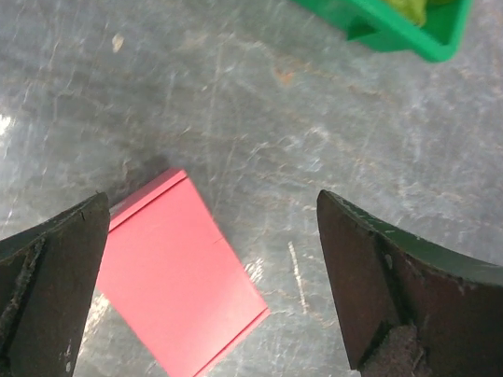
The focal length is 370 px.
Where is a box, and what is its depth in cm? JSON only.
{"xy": [179, 281], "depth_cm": 23.5}
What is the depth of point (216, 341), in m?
0.250
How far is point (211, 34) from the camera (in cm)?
25.5
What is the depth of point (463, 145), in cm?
38.6
